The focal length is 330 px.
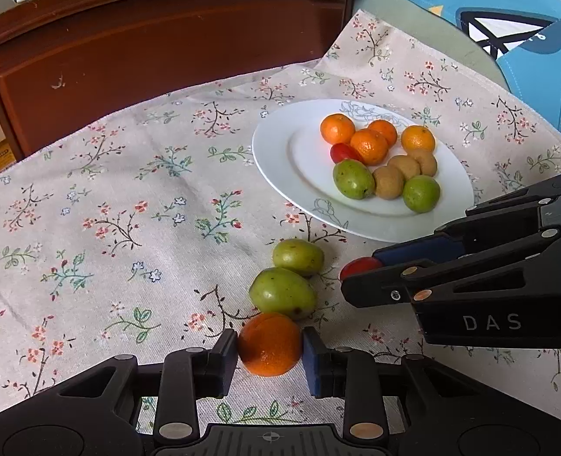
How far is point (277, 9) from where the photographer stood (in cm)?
33.0

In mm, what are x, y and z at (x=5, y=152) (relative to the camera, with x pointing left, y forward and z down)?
(403, 344, -125)

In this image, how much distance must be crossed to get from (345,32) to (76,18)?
31.9 centimetres

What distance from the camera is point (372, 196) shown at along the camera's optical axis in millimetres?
251

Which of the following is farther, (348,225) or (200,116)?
(200,116)

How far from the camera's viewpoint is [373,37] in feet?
1.18

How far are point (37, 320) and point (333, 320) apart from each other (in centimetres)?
19.1

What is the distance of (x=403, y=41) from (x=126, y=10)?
322 millimetres

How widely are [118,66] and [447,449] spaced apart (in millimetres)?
369

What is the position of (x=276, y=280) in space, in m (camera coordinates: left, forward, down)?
(0.002, 0.174, 0.028)

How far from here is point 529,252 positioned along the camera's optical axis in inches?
3.64

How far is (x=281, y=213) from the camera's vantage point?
241mm

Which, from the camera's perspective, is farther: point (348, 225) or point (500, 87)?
point (500, 87)

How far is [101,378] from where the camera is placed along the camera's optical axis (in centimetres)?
7.9

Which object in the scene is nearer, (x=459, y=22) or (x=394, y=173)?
(x=394, y=173)

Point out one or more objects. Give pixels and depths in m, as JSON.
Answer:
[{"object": "orange", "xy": [270, 344], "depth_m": 0.136}, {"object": "tablecloth", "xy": [97, 227], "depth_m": 0.220}]

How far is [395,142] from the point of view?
0.31 metres

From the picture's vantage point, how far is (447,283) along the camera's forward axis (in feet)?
0.33
